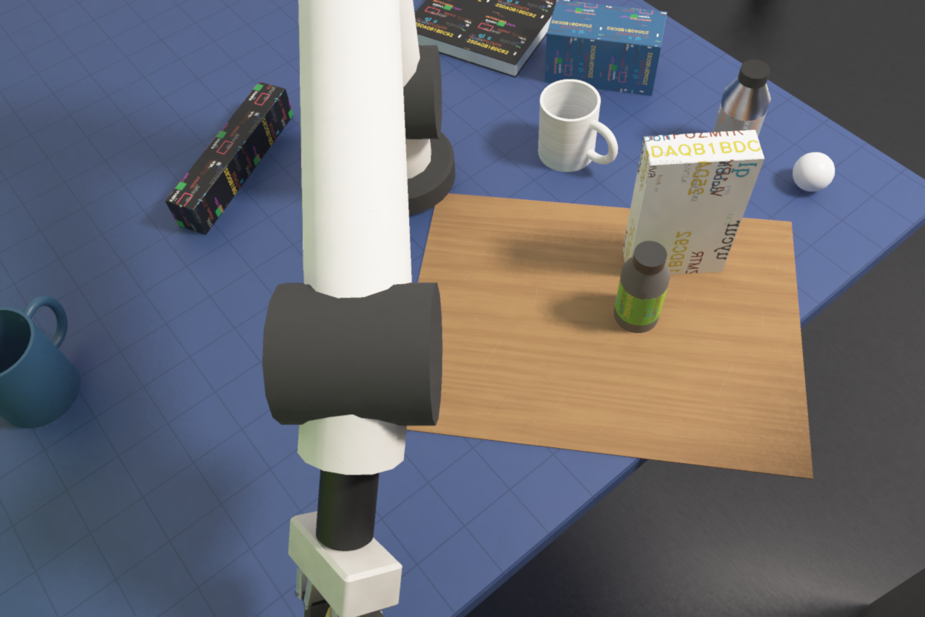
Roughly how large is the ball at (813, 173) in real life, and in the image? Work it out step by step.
Physical span: about 4.1 cm
Edges: (813, 152), (813, 191)
Span in pixels = 191 - 152 = 39 px
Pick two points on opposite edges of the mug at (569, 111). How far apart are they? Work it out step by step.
Physical span: about 10.1 cm
Edges: (563, 80), (581, 168)
Span in pixels = sqrt((581 - 563)^2 + (168 - 80)^2) = 90 px
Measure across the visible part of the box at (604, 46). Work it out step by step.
Physical span: about 13.4 cm
Edges: (546, 39), (659, 53)
Span in pixels = sqrt((659 - 546)^2 + (53 - 39)^2) = 114 px
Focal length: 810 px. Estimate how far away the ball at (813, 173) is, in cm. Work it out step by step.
Depth = focal length * physical span / span in pixels = 810 * 4.1 / 39 = 85.2 cm
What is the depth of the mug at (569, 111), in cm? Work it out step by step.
Depth = focal length * physical span / span in pixels = 810 * 10.1 / 90 = 90.9 cm
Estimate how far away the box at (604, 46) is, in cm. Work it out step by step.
Depth = focal length * physical span / span in pixels = 810 * 13.4 / 114 = 95.2 cm
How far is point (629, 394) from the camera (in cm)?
78.1
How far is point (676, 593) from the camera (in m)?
1.579
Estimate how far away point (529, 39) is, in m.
1.044
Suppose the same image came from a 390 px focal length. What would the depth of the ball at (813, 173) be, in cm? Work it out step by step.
Depth = focal length * physical span / span in pixels = 390 * 4.1 / 39 = 41.0 cm
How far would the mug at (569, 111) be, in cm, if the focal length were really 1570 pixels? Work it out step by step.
Depth = focal length * physical span / span in pixels = 1570 * 10.1 / 90 = 176.2 cm
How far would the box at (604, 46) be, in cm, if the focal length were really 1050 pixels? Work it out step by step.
Depth = focal length * physical span / span in pixels = 1050 * 13.4 / 114 = 123.4 cm
